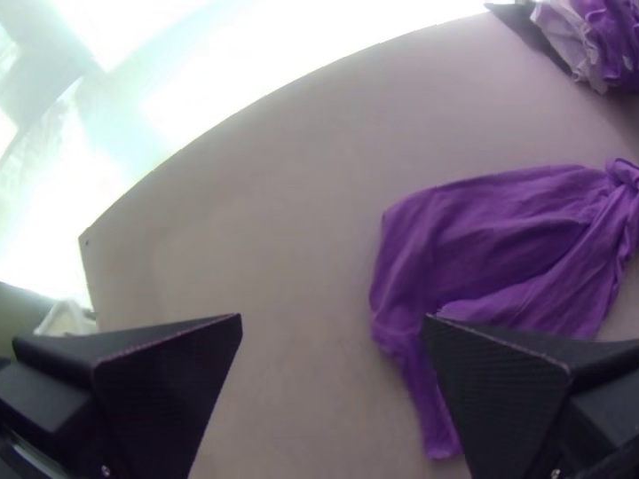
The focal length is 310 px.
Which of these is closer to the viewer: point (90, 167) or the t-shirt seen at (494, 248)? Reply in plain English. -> The t-shirt seen at (494, 248) is nearer.
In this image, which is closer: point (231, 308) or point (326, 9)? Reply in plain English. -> Point (231, 308) is nearer the lens.
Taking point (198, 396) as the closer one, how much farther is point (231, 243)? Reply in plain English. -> 27.9 cm.
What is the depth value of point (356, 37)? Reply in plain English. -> Point (356, 37) sits about 45.0 cm away.
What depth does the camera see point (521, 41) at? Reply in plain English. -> Approximately 41.1 cm.
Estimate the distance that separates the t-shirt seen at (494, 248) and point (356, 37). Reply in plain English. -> Around 41.8 cm, point to point.
